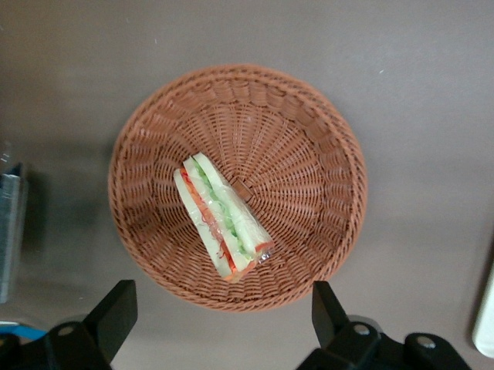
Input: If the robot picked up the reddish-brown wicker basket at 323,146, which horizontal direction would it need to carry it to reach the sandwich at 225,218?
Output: left
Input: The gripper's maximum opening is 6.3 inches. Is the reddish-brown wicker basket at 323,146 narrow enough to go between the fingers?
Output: No.
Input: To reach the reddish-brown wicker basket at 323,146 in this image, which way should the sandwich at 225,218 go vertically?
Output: up
